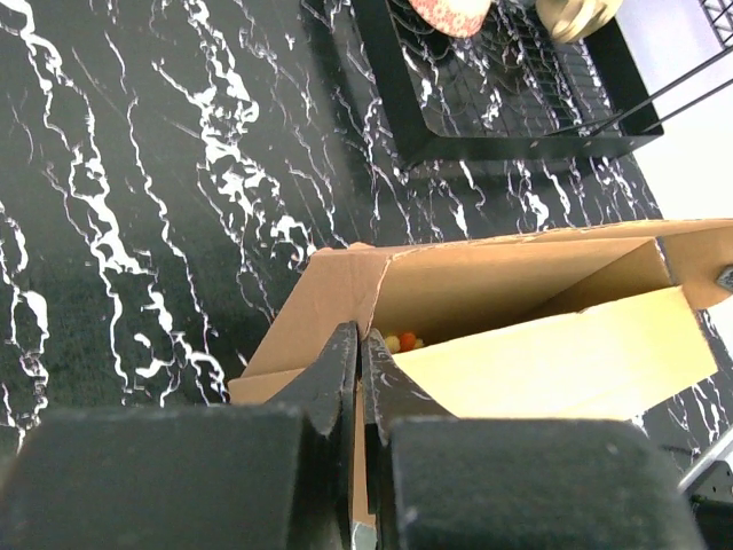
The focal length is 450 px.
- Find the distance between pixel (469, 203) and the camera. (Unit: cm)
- 48 cm
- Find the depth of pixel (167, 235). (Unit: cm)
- 33 cm
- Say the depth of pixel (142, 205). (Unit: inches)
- 13 in
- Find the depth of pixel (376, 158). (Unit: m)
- 0.44 m
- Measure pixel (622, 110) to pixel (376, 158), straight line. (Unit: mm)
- 413 mm
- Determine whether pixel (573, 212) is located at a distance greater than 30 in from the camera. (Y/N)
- N
